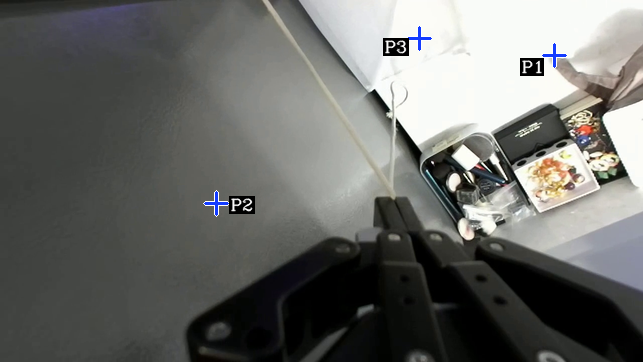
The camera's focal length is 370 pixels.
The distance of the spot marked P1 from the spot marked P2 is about 665 mm.
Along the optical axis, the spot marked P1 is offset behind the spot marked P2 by 401 mm.
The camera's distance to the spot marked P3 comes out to 678 mm.
